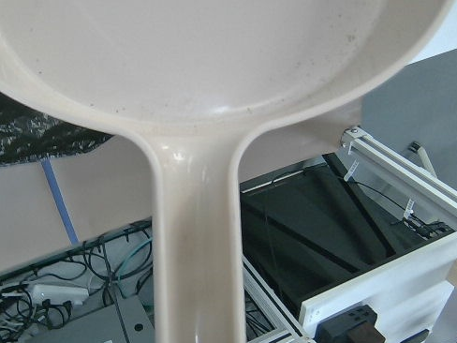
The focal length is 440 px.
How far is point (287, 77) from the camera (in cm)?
21.6
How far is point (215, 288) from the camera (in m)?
0.16
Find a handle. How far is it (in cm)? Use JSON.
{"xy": [199, 304], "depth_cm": 15.8}
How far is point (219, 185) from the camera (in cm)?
16.1
